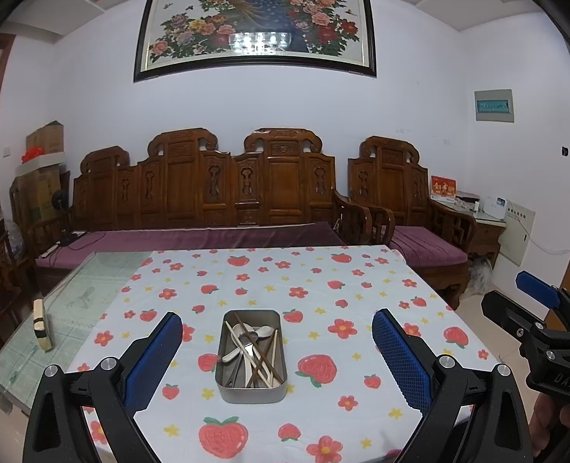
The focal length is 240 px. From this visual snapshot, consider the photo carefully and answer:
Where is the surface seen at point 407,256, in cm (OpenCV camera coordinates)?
(63.0, 12.3, 110.2)

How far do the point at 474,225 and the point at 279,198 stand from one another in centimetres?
129.3

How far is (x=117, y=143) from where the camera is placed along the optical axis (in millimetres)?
1397

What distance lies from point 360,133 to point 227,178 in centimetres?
99.9

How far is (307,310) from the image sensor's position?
58.8 cm

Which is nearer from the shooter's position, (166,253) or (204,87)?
(166,253)

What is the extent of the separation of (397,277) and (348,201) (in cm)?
65.5

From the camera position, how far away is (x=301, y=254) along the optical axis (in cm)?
90.7

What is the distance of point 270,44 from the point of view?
128.7 cm

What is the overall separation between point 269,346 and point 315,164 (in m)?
1.323

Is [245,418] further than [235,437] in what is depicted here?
Yes

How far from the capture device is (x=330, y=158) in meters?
1.562

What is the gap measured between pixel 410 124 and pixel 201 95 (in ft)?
5.164

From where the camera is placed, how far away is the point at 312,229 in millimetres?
1491

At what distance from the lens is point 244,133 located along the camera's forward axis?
4.914 ft

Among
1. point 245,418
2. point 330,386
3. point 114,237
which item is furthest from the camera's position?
point 114,237

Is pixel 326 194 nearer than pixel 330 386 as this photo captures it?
No

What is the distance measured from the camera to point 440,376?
2.26 inches

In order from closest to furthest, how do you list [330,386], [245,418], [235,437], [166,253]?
[235,437], [245,418], [330,386], [166,253]

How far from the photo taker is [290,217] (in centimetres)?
157.3

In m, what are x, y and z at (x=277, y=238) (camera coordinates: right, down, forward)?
(-0.041, 0.039, 1.343)

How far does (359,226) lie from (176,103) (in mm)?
1454

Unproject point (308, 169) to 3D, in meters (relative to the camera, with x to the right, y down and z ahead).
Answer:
(0.159, -0.419, 1.558)
